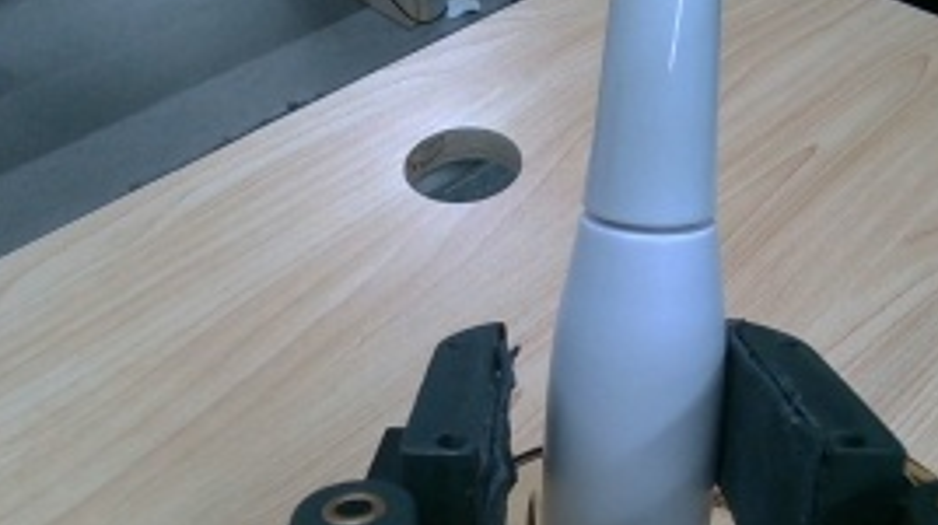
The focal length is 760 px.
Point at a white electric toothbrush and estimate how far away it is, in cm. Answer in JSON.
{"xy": [642, 323], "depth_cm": 8.8}
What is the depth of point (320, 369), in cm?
25.5
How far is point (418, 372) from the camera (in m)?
0.25
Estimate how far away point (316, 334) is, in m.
0.26
